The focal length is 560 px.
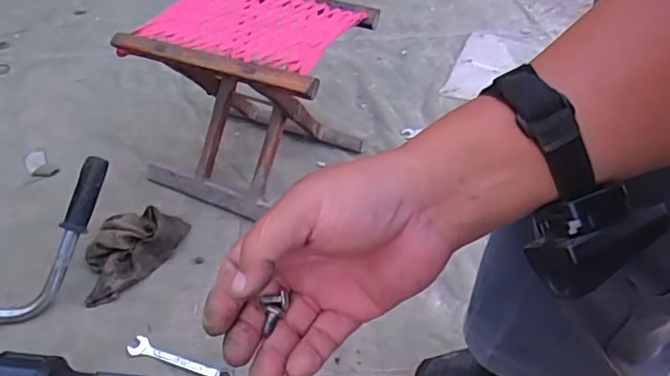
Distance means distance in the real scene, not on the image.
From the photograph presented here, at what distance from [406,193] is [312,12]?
2.028 ft

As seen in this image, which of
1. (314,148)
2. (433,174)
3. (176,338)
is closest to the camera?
(433,174)

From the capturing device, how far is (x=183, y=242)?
0.867 meters

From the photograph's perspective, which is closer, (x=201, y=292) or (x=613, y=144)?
(x=613, y=144)

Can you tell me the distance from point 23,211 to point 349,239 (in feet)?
2.723

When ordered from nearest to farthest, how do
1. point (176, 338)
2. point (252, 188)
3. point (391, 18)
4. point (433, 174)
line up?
1. point (433, 174)
2. point (176, 338)
3. point (252, 188)
4. point (391, 18)

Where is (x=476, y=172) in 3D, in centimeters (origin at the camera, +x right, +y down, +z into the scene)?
(7.1, -0.8, 29.2)

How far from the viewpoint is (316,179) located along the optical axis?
0.286 m

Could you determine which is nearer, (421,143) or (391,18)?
(421,143)

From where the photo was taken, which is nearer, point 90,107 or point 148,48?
point 148,48

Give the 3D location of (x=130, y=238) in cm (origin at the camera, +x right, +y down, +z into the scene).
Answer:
(-31.0, 7.8, 81.9)

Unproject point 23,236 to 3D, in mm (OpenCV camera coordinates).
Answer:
(-518, 81, 876)

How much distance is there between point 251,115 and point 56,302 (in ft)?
1.620

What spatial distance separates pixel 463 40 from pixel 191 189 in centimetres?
73.1

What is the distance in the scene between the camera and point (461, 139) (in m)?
0.297

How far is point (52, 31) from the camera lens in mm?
1354

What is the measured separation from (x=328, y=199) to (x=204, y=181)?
0.705 metres

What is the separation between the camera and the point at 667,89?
292 millimetres

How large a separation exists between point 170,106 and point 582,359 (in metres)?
0.921

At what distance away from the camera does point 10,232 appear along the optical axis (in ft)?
2.886

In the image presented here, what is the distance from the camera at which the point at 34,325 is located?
0.746 metres

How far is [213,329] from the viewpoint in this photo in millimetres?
296

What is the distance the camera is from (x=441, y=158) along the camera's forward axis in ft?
0.960
